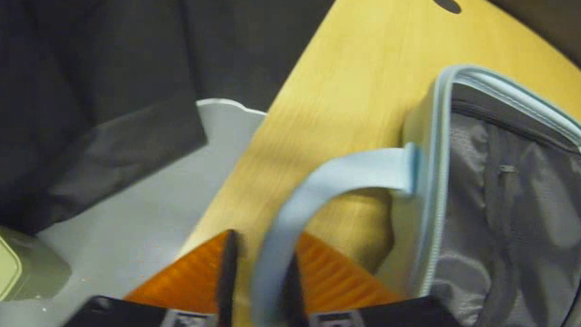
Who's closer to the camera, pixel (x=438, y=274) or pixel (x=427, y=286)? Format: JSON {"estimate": "pixel (x=427, y=286)"}
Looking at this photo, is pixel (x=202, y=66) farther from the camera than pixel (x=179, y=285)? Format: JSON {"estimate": true}
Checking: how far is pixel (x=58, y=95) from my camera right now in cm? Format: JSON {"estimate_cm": 36.2}
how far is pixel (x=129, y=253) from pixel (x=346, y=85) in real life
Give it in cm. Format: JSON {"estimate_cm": 62.0}
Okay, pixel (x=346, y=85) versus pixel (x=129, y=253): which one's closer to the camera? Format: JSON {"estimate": "pixel (x=346, y=85)"}
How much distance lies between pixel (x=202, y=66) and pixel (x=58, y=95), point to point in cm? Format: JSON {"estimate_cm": 40.2}
